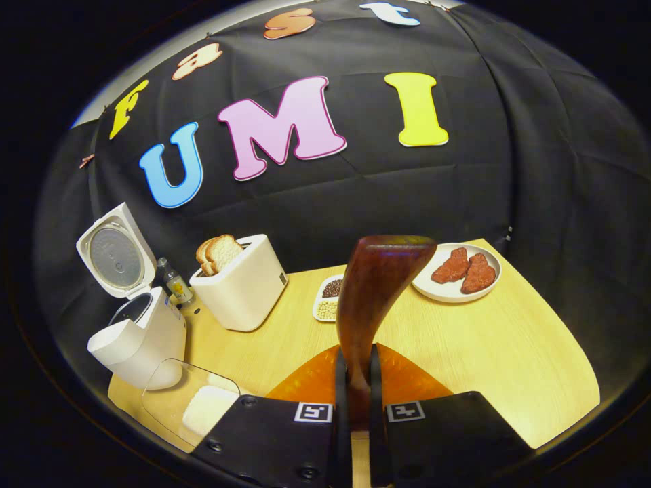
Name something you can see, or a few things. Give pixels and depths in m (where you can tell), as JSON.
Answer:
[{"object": "wooden spoon", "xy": [373, 291], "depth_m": 0.082}, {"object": "rice cooker", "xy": [138, 332]}]

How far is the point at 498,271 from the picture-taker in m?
0.316

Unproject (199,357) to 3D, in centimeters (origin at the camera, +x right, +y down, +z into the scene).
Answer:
(-30.9, 29.0, 37.5)

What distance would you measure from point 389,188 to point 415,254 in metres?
0.576

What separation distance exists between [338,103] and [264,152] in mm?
272

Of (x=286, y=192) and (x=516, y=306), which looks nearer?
(x=516, y=306)

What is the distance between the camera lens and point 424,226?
2.072 feet

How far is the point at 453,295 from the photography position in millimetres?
319

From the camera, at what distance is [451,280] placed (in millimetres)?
372

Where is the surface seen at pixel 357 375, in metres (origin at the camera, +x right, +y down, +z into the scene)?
(0.015, 0.082, 0.099)

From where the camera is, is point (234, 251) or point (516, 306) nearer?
point (516, 306)

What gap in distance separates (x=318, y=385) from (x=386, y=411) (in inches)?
1.57

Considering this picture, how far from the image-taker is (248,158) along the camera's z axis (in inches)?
23.50

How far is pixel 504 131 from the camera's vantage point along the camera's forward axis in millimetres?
442

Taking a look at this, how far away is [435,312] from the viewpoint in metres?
0.329

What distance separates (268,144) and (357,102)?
29.4 centimetres

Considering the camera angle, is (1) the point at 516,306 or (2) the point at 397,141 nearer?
(1) the point at 516,306

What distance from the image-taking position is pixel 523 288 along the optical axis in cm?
27.2
